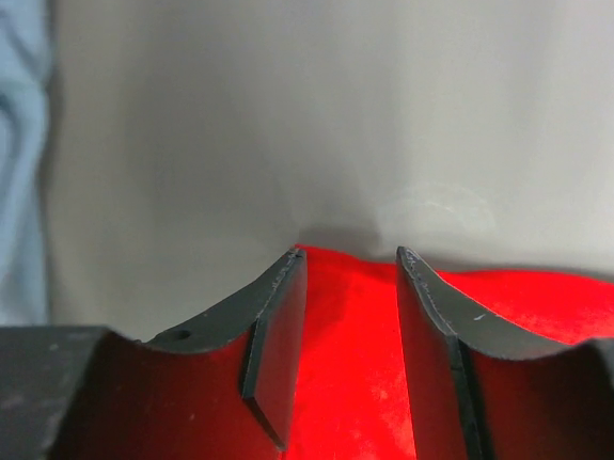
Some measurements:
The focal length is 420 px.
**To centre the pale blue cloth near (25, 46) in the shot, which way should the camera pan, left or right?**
left

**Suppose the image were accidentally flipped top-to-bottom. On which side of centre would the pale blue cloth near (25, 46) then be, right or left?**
left

